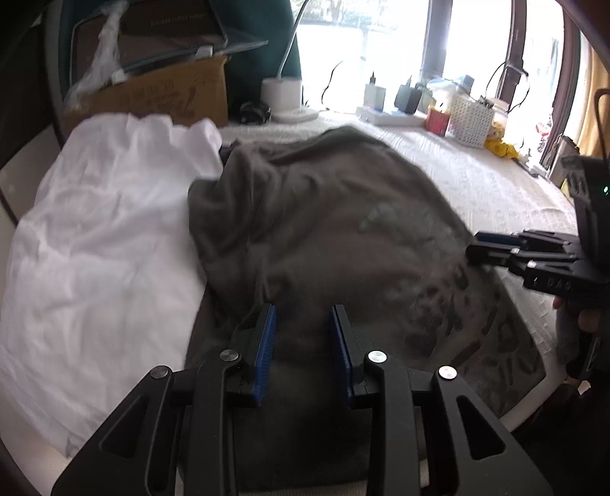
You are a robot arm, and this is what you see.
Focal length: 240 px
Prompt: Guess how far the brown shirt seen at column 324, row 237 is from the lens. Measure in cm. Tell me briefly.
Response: About 16.1 centimetres.

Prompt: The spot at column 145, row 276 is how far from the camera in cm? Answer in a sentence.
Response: I'd say 11.9 centimetres.

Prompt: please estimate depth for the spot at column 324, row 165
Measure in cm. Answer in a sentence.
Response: The camera is 22.0 centimetres from the spot at column 324, row 165.

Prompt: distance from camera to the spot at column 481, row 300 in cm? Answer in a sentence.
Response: Its depth is about 14.1 centimetres.

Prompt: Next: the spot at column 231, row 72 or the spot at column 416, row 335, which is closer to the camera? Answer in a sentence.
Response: That's the spot at column 416, row 335.

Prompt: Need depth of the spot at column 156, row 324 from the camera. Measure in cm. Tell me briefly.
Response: 10.2 centimetres, roughly.

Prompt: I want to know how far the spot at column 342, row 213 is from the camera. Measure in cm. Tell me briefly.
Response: 17.8 centimetres, roughly.

